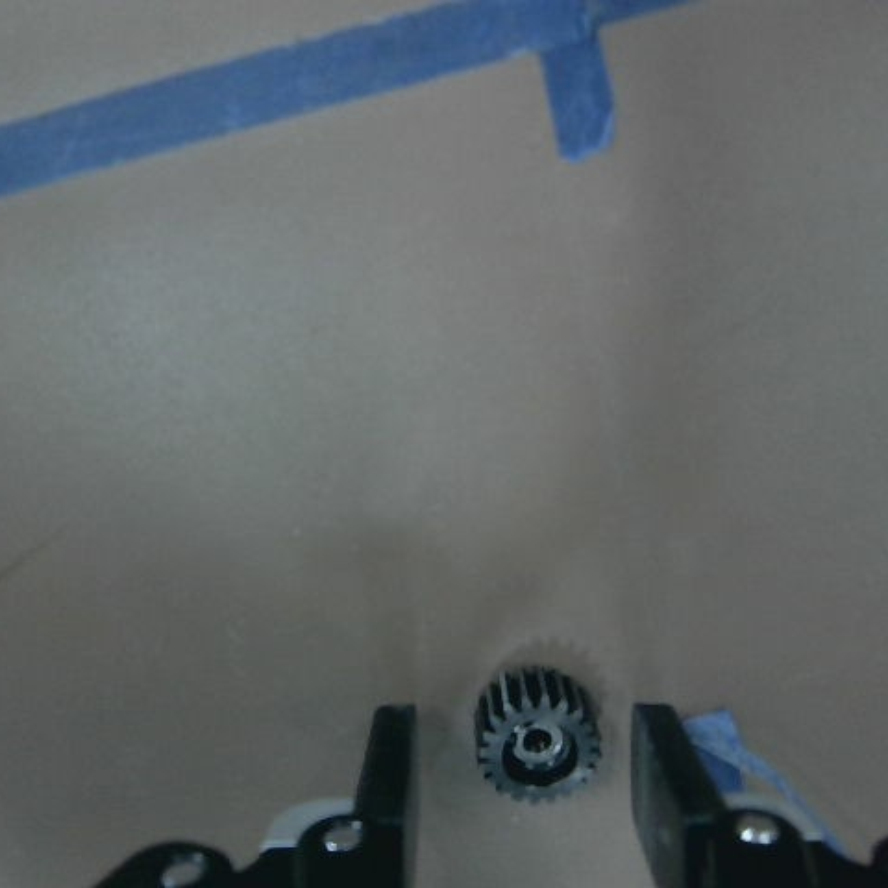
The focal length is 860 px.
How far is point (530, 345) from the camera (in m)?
0.142
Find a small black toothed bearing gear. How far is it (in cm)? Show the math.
Position in the image: (535, 713)
Edge pixels: (528, 668), (544, 797)
Size in the image = √((544 − 528)² + (797 − 668)²) = 130 px
Actual size ≈ 2.3 cm
Depth = focal length × actual size ÷ size in the image = 860 × 2.3 ÷ 130 = 15.2 cm
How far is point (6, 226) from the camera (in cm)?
13.5
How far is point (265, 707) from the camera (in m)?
0.157
